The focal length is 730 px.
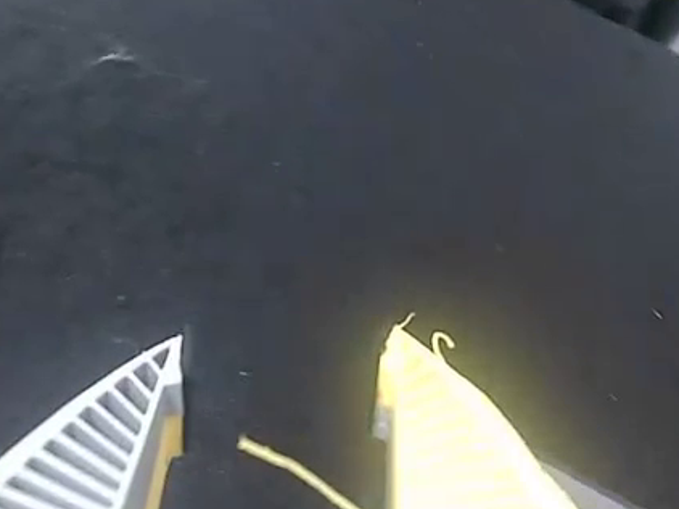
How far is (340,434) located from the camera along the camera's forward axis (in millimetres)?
218

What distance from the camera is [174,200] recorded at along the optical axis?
0.25 meters

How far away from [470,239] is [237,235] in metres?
0.09

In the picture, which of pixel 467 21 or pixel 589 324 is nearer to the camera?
pixel 589 324

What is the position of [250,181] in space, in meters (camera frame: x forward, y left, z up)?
(0.268, 0.033, 0.027)

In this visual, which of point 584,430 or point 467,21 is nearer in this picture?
point 584,430

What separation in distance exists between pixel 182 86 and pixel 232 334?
0.381 ft

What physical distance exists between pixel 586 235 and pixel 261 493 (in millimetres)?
175

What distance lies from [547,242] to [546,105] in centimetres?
9.0

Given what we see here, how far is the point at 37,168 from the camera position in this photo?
0.793ft

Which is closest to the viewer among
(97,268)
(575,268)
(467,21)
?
(97,268)

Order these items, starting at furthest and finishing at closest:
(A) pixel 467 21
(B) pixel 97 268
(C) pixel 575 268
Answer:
(A) pixel 467 21
(C) pixel 575 268
(B) pixel 97 268

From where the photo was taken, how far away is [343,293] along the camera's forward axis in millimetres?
248

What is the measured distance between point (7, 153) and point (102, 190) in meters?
0.04

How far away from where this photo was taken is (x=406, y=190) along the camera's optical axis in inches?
11.39

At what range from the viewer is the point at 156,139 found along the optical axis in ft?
0.87

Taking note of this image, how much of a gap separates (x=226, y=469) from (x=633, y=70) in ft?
1.02

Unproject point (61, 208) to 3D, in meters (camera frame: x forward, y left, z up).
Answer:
(0.235, 0.092, 0.015)

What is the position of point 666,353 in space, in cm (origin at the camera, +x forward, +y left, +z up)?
(27.7, -11.7, -3.6)

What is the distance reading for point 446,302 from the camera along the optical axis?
0.26 m

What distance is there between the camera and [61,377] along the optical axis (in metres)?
0.20

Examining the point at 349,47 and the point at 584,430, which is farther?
the point at 349,47

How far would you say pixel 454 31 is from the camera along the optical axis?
375mm
